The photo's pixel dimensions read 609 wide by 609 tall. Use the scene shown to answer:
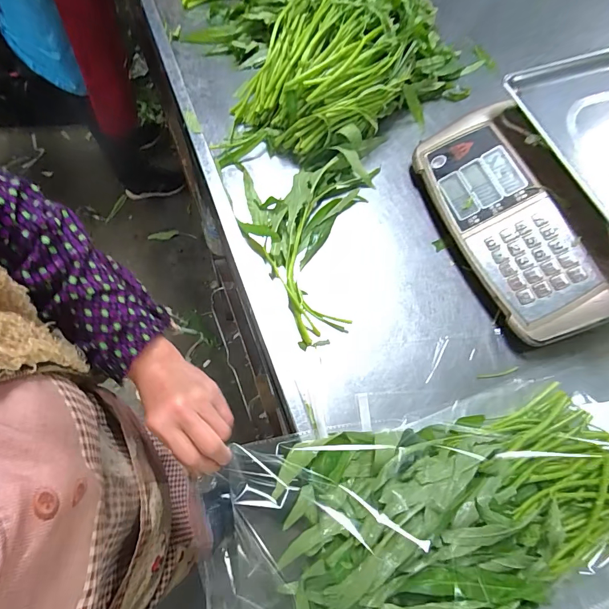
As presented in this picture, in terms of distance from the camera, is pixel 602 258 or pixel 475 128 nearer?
pixel 602 258

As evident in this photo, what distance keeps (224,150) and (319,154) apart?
0.149 metres

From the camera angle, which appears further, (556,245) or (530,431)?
(556,245)

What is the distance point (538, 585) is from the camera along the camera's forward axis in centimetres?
37.5

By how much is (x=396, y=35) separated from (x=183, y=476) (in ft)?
2.614

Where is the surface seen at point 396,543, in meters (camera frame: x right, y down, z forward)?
(0.085, 0.228, 0.349)

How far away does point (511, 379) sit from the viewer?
1.678ft

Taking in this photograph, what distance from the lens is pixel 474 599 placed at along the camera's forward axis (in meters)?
0.339

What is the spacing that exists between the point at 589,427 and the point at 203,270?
1156mm

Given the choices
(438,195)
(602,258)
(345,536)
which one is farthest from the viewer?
(438,195)

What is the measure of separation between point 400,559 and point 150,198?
4.709 feet

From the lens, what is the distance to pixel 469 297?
56.9 cm

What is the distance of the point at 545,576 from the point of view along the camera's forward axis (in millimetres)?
383

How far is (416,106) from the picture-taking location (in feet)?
2.304

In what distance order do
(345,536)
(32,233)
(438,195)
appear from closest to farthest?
(32,233)
(345,536)
(438,195)

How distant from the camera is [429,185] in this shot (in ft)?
2.007

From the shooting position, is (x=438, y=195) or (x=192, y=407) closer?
(x=192, y=407)

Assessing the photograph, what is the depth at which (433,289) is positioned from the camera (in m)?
0.565

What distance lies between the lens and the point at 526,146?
589mm

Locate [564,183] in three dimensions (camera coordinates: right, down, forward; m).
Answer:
(0.329, -0.150, 0.551)

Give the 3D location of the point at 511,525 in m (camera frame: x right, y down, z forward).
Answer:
(0.200, 0.219, 0.375)

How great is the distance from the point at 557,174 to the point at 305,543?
1.836 ft

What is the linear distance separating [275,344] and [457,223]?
33.6cm
